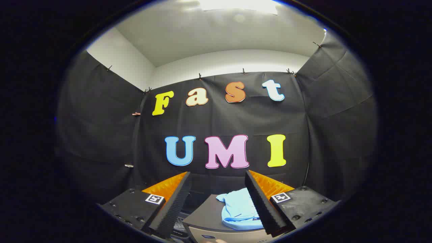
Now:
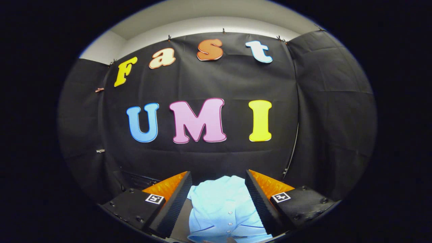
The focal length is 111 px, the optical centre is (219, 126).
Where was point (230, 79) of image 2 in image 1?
[252, 118]
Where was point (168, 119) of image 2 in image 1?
[202, 150]
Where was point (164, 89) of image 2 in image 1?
[199, 125]
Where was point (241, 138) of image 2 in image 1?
[261, 165]
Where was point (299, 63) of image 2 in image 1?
[306, 95]
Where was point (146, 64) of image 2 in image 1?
[183, 100]
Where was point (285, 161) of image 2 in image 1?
[300, 182]
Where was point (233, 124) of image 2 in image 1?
[254, 154]
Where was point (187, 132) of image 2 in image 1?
[218, 160]
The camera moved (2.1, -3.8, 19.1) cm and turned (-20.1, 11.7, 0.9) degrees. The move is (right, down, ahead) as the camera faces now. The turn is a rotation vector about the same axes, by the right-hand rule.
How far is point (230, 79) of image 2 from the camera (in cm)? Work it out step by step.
In image 1: (252, 118)
Lens distortion: too large to triangulate
Depth by eye ≈ 64.7 cm
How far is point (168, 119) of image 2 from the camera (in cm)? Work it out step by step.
In image 1: (202, 150)
Lens distortion: too large to triangulate
Depth by eye ≈ 67.5 cm
